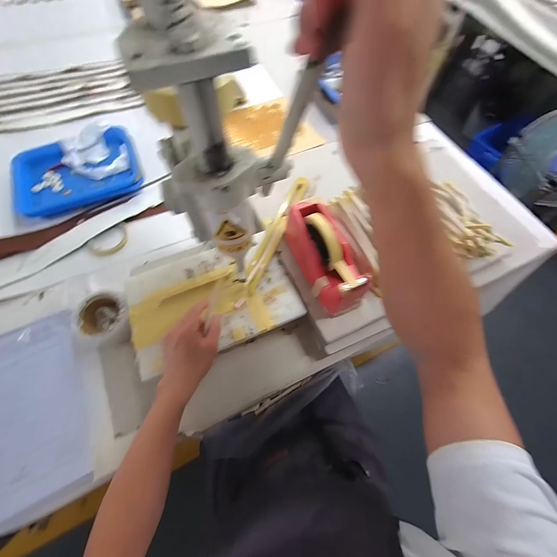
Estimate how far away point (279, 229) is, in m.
0.539
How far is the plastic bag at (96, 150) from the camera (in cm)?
66.2
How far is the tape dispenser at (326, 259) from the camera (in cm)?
45.9
